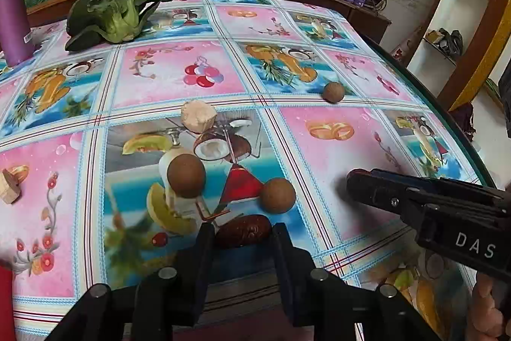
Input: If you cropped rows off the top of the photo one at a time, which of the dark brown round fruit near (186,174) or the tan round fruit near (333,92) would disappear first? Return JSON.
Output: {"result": "the tan round fruit"}
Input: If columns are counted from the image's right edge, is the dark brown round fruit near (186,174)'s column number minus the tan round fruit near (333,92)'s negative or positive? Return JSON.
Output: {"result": "positive"}
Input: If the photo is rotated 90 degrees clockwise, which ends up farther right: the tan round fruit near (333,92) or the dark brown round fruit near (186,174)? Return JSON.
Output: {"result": "the tan round fruit"}
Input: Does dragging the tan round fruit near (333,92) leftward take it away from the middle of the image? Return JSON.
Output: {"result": "no"}
